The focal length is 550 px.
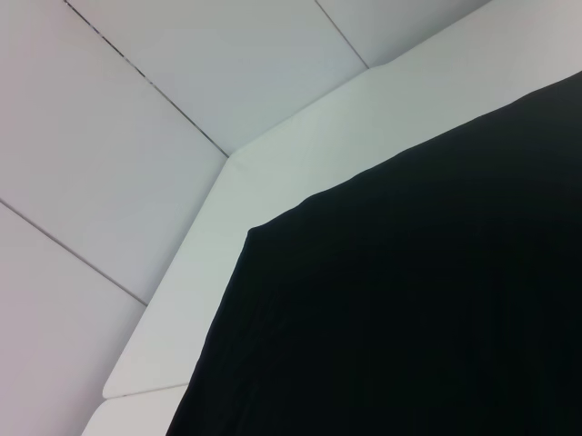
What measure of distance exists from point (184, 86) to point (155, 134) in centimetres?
11.4

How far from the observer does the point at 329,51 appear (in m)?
0.96

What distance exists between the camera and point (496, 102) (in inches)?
24.88

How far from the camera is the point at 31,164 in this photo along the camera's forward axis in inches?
36.35

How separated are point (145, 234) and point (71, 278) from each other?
0.17m

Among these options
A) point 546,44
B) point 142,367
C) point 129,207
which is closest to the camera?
point 546,44

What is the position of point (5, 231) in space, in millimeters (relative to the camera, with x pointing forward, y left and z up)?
(865, 452, -19)

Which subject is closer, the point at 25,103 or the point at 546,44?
the point at 546,44

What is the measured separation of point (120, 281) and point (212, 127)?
39.4cm

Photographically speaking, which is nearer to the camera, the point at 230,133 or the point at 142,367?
the point at 142,367

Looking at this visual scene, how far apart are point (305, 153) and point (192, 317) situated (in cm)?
33.1

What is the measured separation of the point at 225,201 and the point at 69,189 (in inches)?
10.87

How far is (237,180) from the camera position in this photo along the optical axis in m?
1.09

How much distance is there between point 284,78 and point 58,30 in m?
0.42

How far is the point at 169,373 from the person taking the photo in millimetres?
751

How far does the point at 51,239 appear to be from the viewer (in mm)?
914

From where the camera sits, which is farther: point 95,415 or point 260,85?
point 260,85

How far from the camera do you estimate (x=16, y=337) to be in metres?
0.83

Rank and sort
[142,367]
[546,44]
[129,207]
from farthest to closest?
[129,207] > [142,367] > [546,44]

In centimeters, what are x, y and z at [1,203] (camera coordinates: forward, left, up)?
(87.4, 46.4, 2.5)

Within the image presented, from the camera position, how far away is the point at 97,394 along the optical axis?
891 mm

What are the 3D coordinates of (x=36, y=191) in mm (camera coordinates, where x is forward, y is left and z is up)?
(918, 429, 46)

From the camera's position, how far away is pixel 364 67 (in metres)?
0.97
